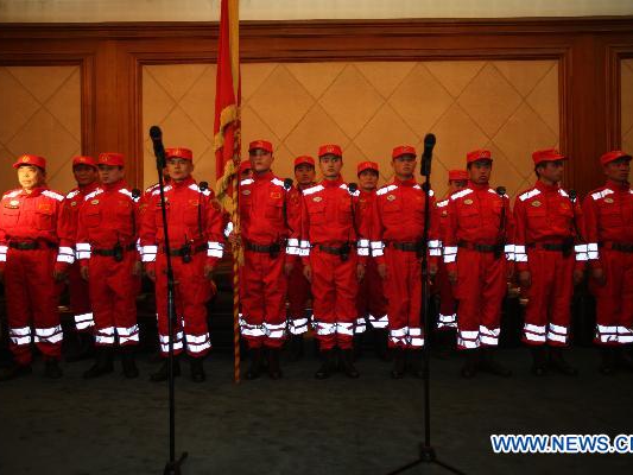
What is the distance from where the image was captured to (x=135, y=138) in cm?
660

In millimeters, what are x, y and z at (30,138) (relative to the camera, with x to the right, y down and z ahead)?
(-3701, -1282, 6680)

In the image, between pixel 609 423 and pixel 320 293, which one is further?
pixel 320 293

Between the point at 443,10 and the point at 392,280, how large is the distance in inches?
159

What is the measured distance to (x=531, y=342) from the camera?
4298mm

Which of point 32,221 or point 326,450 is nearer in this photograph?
point 326,450

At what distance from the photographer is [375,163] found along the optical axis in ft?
19.6

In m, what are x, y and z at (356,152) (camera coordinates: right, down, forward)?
(0.52, -1.09, 6.62)

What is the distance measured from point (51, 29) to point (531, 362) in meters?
6.82

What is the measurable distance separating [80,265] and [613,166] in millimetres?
4754

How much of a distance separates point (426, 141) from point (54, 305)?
3595mm

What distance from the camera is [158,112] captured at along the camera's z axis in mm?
6647

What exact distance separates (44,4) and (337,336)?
5.79 metres

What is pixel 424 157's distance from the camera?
8.96ft

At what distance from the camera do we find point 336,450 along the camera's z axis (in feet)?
9.39

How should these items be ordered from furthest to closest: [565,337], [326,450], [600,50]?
[600,50], [565,337], [326,450]

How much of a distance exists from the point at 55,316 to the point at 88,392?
88 centimetres

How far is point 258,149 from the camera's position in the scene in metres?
4.44

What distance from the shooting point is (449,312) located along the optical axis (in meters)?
5.20

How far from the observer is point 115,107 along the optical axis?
6609 mm

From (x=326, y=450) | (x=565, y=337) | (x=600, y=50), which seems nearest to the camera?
(x=326, y=450)

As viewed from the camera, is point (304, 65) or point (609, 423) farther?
point (304, 65)

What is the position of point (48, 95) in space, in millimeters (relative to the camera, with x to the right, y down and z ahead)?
(-3470, -1835, 6677)
